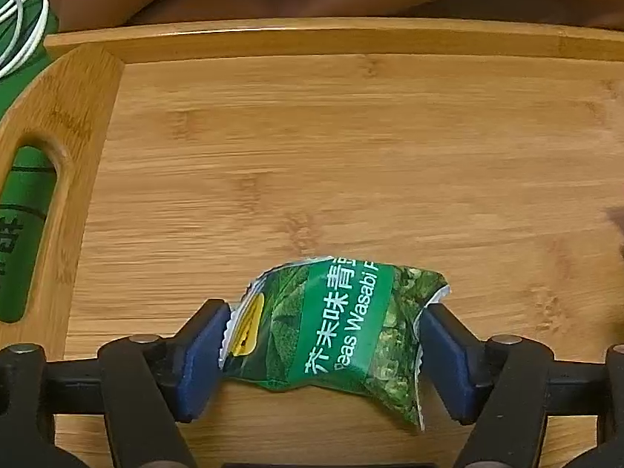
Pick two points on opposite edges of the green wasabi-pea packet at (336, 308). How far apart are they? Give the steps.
Real size: about 3.7 cm
Edge pixels: (320, 388), (346, 259)
Apparent size = sqrt((346 - 320)^2 + (388 - 259)^2) = 132 px
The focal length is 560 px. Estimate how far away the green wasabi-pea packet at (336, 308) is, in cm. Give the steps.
Depth = focal length * real size / apparent size = 560 * 3.7 / 132 = 15.7 cm
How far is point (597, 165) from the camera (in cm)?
23.6
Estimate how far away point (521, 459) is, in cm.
6.3
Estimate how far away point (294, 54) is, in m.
0.276
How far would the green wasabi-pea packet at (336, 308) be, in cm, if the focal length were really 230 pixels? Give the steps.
Depth = focal length * real size / apparent size = 230 * 3.7 / 132 = 6.4 cm
